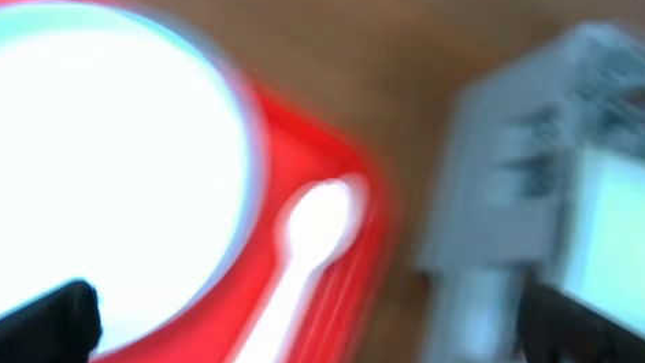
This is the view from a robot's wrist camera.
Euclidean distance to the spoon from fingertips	16.7 cm
